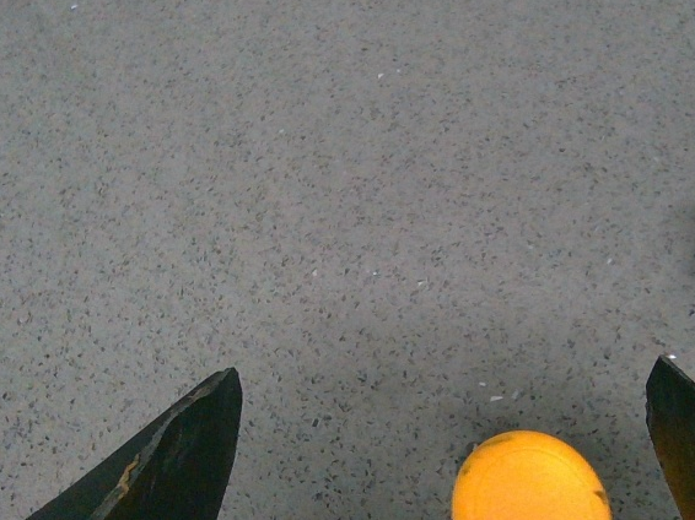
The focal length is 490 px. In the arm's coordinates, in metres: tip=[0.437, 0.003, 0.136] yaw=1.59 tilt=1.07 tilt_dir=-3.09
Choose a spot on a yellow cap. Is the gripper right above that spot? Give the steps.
Yellow cap: pixel (532, 499)
Where the gripper would land: (426, 463)
Error right in the image ≈ 0.023 m
Error up in the image ≈ -0.022 m
Image right, in the arm's axes = (cos(yaw), sin(yaw)) = (cos(1.59), sin(1.59)) = (-0.019, 1.000)
Image up, in the arm's axes = (-sin(yaw), cos(yaw)) = (-1.000, -0.019)
Move = error right × image right + error up × image up = 0.023 × (-0.019, 1.000) + (-0.022) × (-1.000, -0.019) = (0.022, 0.023) m
Goal = tip + move = (0.437, 0.003) + (0.022, 0.023) = (0.459, 0.026) m
Distance to move = √(0.022² + 0.023²) = 0.032 m
Lined up (within 0.02 m)? 0.032 ≥ 0.02, so no
